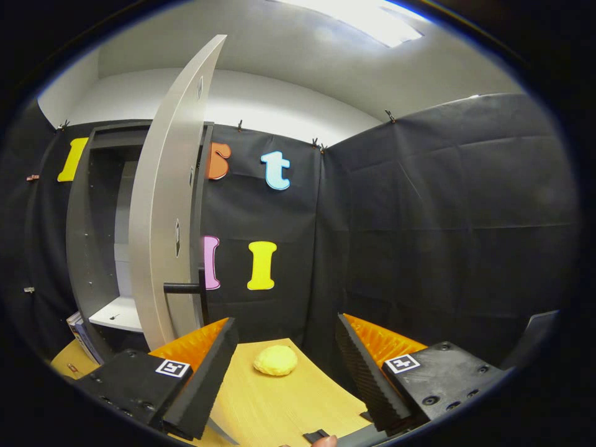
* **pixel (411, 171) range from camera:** 643mm
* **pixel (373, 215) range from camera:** 773mm
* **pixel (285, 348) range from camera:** 577mm
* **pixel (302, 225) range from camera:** 1034mm
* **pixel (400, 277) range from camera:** 615mm
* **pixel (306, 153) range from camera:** 1125mm
